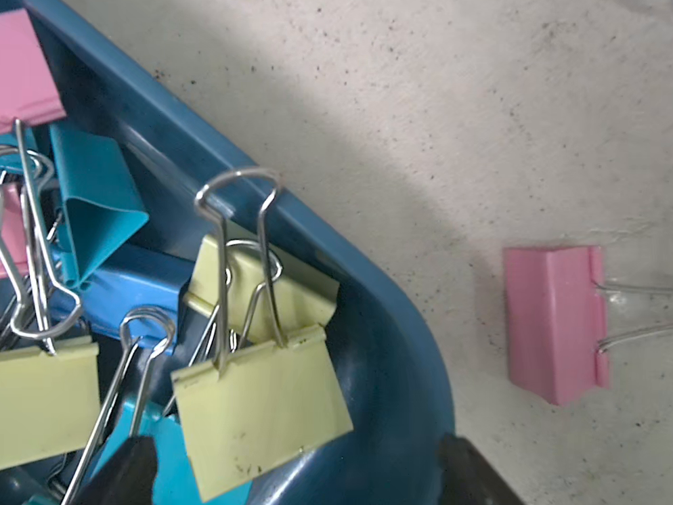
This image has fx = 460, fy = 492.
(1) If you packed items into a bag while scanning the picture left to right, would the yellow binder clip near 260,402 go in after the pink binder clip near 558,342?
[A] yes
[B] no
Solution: [B] no
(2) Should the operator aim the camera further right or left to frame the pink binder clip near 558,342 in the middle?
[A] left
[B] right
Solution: [B] right
